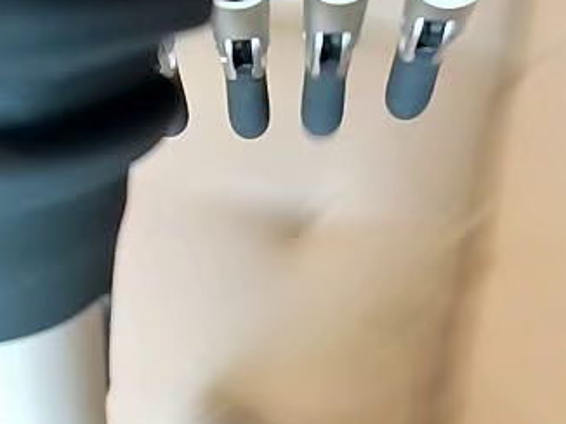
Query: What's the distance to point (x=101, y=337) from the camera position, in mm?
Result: 70 millimeters
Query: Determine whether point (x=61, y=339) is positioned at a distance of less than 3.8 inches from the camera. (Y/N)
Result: Y
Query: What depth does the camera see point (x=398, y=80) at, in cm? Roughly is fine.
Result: 18 centimeters
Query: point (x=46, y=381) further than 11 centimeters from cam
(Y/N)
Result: N
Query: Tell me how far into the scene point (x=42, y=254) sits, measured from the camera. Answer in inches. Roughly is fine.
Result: 2 inches
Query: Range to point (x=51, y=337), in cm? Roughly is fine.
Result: 6 centimeters
